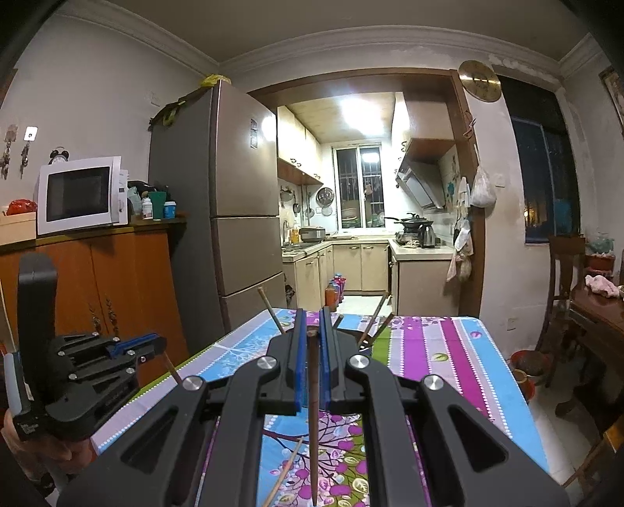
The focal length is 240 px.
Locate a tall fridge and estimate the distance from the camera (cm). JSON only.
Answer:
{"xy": [234, 203], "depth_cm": 104.8}

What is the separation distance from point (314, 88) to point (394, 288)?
1.723m

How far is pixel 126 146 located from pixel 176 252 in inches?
28.67

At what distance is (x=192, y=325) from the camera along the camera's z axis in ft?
3.636

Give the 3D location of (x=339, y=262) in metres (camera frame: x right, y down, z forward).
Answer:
(0.355, 0.055, 3.256)

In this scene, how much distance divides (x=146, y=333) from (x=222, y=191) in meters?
0.706

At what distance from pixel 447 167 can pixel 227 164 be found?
1820 millimetres

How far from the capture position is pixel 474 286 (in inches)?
52.69

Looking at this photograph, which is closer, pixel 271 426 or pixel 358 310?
pixel 271 426

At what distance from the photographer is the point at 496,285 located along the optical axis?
1237 millimetres

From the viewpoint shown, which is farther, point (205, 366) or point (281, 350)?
point (205, 366)

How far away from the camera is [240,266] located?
3.600 feet

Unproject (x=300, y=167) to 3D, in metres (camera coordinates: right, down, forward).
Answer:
(-0.150, -0.998, 2.495)

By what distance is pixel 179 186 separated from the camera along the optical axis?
1.021 m

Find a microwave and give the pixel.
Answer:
(80, 194)

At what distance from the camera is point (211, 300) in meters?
1.036

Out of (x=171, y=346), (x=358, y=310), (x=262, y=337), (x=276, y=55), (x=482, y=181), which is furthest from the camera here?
(x=358, y=310)

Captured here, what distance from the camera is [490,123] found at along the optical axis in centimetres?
107.9

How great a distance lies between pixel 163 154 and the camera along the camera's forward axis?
3.466ft
